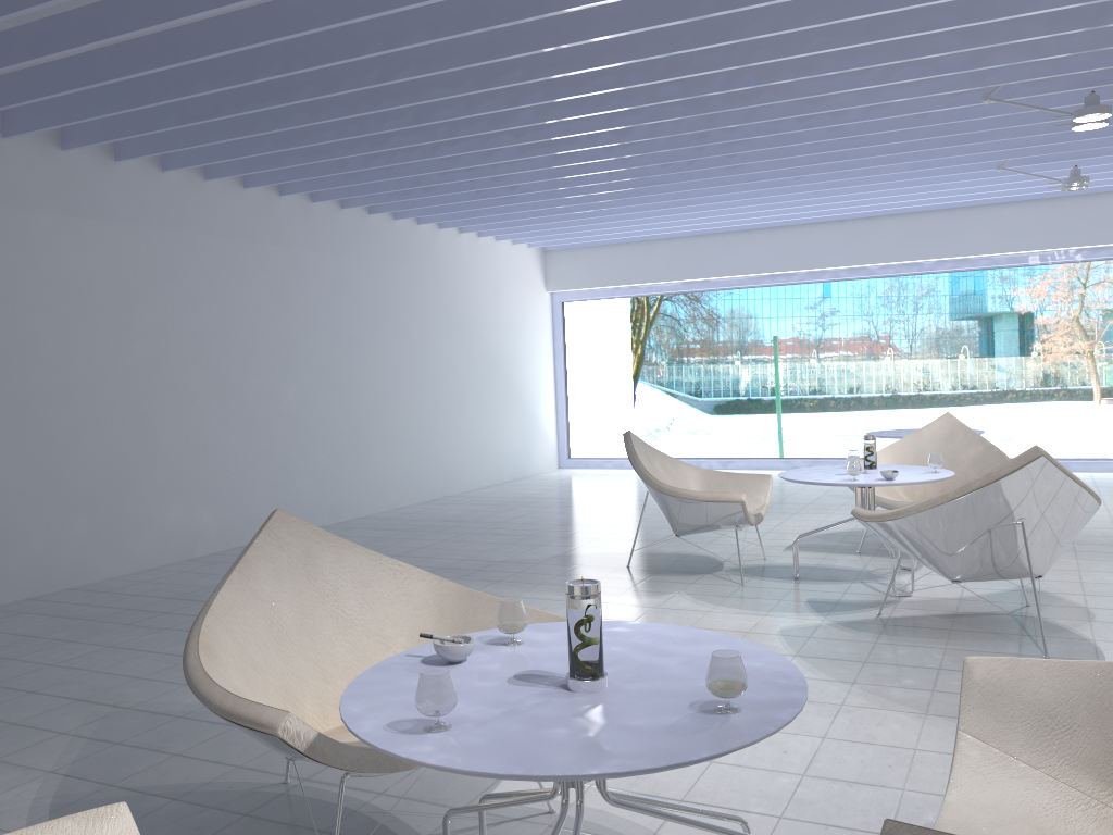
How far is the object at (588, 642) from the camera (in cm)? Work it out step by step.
Opposite edges: (585, 578), (587, 691)
True size: about 19.9 cm
Size in the image = sqrt((587 - 585)^2 + (691 - 578)^2) = 113 px
Focal length: about 960 px
Distance from the camera = focal length * true size / size in the image = 960 * 19.9 / 113 = 169.1 cm
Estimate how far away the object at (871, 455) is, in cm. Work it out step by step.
Opposite edges: (870, 433), (870, 470)
True size: about 18.4 cm
Size in the image = 470 - 433 = 37 px
Distance from the camera = focal length * true size / size in the image = 960 * 18.4 / 37 = 477.4 cm
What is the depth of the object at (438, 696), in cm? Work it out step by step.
Opposite edges: (435, 668), (435, 732)
True size: about 10.2 cm
Size in the image = 732 - 668 = 64 px
Distance from the camera = focal length * true size / size in the image = 960 * 10.2 / 64 = 153.0 cm
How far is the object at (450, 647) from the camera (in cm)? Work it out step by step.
Opposite edges: (433, 648), (474, 641)
True size: about 8.1 cm
Size in the image = sqrt((474 - 433)^2 + (648 - 641)^2) = 42 px
Distance from the camera = focal length * true size / size in the image = 960 * 8.1 / 42 = 185.1 cm
